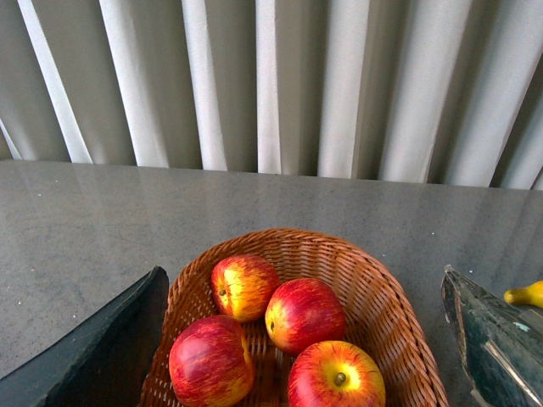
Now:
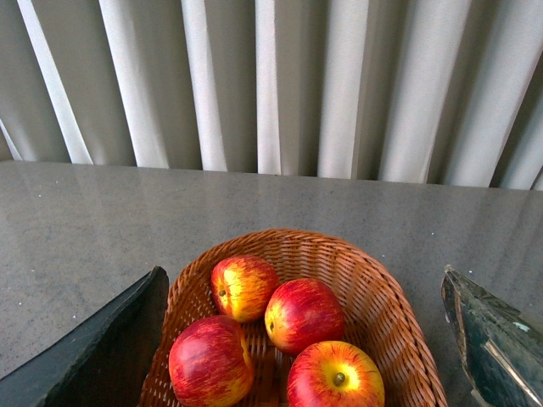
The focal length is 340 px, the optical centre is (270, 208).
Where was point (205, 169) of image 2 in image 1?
[205, 168]
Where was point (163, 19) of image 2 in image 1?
[163, 18]
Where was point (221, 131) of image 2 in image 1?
[222, 131]
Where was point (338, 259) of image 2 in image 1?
[338, 259]
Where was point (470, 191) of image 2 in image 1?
[470, 191]
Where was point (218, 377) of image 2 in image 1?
[218, 377]
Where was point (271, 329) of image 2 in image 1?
[272, 329]
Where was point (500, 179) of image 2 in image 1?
[500, 179]
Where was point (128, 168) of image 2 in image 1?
[128, 167]
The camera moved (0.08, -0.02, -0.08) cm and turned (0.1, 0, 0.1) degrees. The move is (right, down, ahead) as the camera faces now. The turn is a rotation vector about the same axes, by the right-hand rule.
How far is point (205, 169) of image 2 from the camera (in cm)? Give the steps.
Same point in image 1: (205, 168)
Lens distortion: small
Corrected for the turn = (205, 168) rotated by (-0.1, 0, -0.1) degrees = (205, 169)
Parallax in x = 205 - 205 = 0 px, too small to triangulate
Estimated depth: about 74.5 cm
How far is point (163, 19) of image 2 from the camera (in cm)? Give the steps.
Same point in image 1: (163, 18)
Lens distortion: small
Corrected for the turn = (163, 18) rotated by (-0.1, 0, -0.1) degrees = (163, 19)
Parallax in x = 163 - 163 = 0 px, too small to triangulate
Estimated depth: about 60.5 cm
